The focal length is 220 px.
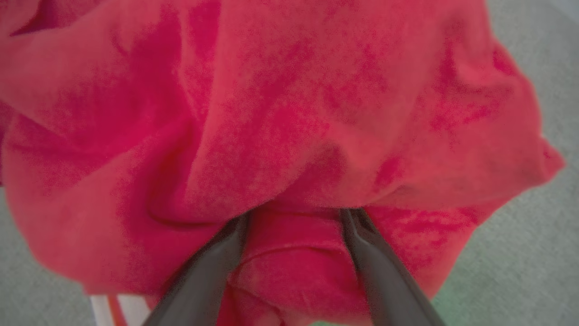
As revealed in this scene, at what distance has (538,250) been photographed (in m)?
0.106

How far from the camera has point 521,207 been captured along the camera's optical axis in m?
0.110

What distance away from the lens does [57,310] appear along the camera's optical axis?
0.321ft

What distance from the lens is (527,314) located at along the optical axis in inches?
3.90

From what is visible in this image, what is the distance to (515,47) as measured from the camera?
0.138 meters

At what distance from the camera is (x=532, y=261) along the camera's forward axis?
0.105 metres

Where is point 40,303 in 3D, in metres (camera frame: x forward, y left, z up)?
(0.098, 0.116, -0.066)

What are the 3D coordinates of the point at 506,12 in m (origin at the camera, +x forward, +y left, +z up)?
(0.148, -0.152, 0.105)

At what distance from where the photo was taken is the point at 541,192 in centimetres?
11.2

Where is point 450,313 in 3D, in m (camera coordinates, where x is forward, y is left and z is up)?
(0.097, -0.072, -0.066)

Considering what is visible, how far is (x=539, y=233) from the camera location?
10.8 centimetres

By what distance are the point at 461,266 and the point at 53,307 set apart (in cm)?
18.9

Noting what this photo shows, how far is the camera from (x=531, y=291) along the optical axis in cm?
10.1
